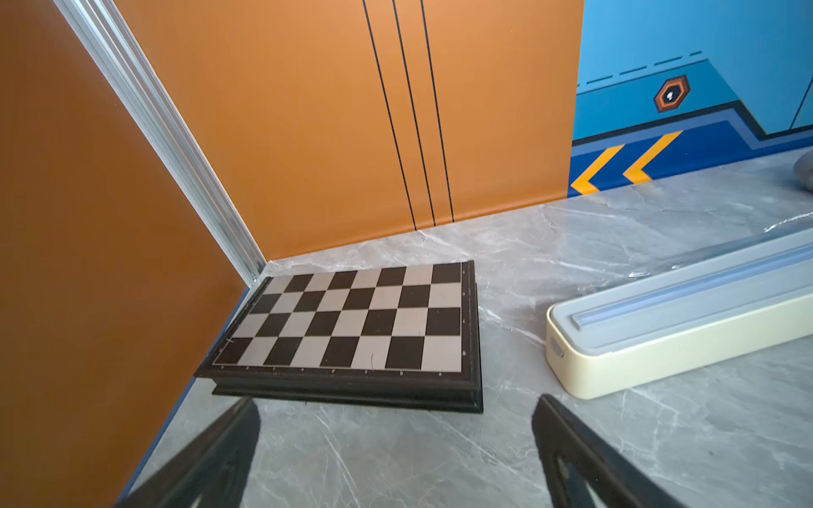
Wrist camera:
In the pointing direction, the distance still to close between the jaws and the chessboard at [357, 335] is 6.7 inches.
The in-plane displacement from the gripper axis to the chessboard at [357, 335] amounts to 1.7 inches left and 5.0 inches down.
